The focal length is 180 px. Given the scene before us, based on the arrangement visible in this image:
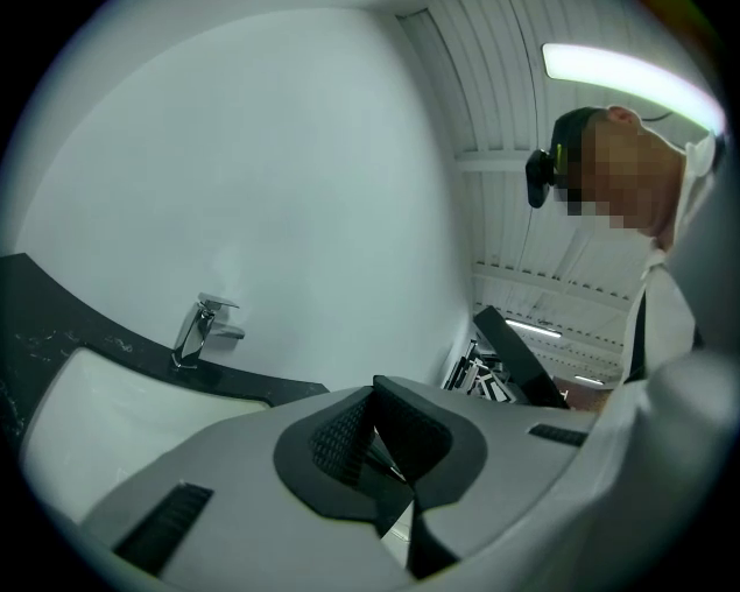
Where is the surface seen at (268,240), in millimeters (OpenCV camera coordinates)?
(-268, -146, 418)

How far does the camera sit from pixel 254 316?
0.435 m

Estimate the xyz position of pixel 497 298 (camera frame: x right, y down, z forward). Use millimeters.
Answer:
(2530, 62, 3060)

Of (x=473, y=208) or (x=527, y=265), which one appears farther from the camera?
(x=527, y=265)

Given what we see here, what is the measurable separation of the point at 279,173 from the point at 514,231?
2.362 meters

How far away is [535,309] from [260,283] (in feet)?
13.402

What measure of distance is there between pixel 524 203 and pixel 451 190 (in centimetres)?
87.1

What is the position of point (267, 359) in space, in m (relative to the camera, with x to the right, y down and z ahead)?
(-0.316, 0.196, 0.484)

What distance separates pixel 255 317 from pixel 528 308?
406.6 cm

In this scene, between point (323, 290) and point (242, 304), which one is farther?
point (323, 290)

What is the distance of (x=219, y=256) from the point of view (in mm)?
337

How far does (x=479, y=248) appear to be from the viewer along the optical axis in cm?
222.6

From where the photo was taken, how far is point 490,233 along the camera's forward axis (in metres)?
1.903

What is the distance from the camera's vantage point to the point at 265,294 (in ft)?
1.463

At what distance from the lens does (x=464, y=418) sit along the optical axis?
0.198 ft

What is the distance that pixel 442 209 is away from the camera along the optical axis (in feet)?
3.931

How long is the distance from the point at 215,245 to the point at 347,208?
1.402 ft

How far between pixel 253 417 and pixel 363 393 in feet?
0.196

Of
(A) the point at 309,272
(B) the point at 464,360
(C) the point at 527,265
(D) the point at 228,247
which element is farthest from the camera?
(B) the point at 464,360

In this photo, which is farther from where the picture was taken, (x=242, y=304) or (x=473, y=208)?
(x=473, y=208)

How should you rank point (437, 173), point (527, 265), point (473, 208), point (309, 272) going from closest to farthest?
point (309, 272) → point (437, 173) → point (473, 208) → point (527, 265)

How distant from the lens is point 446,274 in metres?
1.571

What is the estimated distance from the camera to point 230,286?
0.371 m
